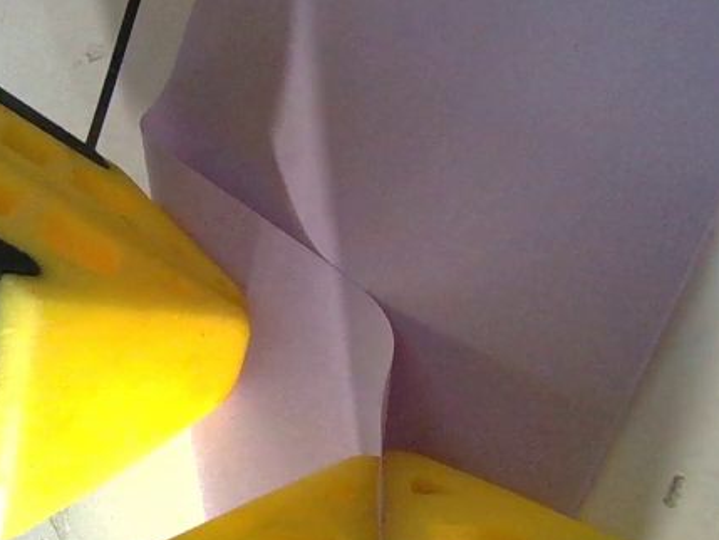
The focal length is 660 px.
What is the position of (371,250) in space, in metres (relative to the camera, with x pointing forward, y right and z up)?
(0.100, 0.002, 0.003)

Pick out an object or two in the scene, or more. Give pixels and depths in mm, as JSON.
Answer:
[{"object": "paper", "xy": [550, 89], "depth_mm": 84}]

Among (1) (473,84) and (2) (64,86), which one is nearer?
(1) (473,84)

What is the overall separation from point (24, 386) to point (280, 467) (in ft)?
0.16

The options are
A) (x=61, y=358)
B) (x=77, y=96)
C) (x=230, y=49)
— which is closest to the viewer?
(x=61, y=358)

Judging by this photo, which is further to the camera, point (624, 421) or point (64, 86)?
point (64, 86)

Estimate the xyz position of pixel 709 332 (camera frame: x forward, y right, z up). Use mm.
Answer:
(74, 39, -7)

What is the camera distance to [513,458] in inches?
3.41

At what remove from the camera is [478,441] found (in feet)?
0.29

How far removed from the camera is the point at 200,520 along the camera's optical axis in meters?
0.12

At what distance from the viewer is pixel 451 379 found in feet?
0.30

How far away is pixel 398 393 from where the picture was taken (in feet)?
0.32

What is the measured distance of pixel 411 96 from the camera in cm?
9.6

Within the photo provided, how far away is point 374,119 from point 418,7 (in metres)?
0.02

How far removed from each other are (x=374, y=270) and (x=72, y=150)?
51mm

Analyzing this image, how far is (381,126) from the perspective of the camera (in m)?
0.10

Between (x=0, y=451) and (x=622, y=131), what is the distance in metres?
0.08

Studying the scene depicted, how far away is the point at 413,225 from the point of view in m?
0.10
